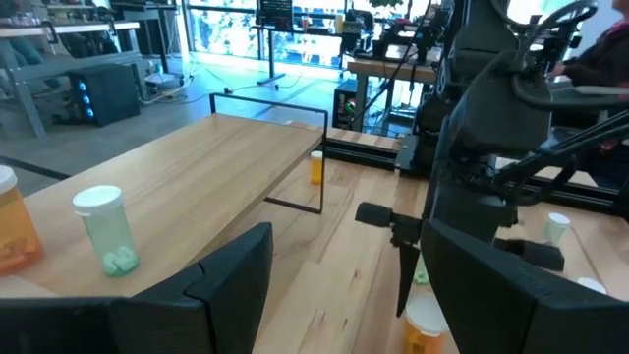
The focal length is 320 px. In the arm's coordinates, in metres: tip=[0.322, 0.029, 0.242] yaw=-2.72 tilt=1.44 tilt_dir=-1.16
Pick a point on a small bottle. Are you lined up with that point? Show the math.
Small bottle: pixel (99, 202)
Going straight down, the gripper lands: below the picture
Gap right in the picture ≈ -0.149 m
Gap up in the picture ≈ 0.088 m
Picture right, in the arm's axes = (cos(yaw), sin(yaw)) = (cos(-2.72), sin(-2.72)) = (-0.912, -0.409)
Picture up, in the arm's axes = (-sin(yaw), cos(yaw)) = (0.409, -0.912)
Move = gap right · picture right + gap up · picture up = -0.149 · (-0.912, -0.409) + 0.088 · (0.409, -0.912) = (0.172, -0.019) m
Goal = tip + move = (0.322, 0.029) + (0.172, -0.019) = (0.494, 0.010) m
Distance to move = √(0.172² + (-0.019)²) = 0.173 m
Lined up (within 0.02 m)? 0.173 ≥ 0.02, so no
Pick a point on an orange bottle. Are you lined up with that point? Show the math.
Orange bottle: pixel (21, 245)
Going straight down, the gripper lands: below the picture
Gap right in the picture ≈ -0.215 m
Gap up in the picture ≈ 0.089 m
Picture right, in the arm's axes = (cos(yaw), sin(yaw)) = (cos(-2.72), sin(-2.72)) = (-0.912, -0.409)
Picture up, in the arm's axes = (-sin(yaw), cos(yaw)) = (0.409, -0.912)
Move = gap right · picture right + gap up · picture up = -0.215 · (-0.912, -0.409) + 0.089 · (0.409, -0.912) = (0.232, 0.007) m
Goal = tip + move = (0.322, 0.029) + (0.232, 0.007) = (0.554, 0.036) m
Distance to move = √(0.232² + 0.007²) = 0.232 m
Lined up (within 0.02 m)? 0.232 ≥ 0.02, so no
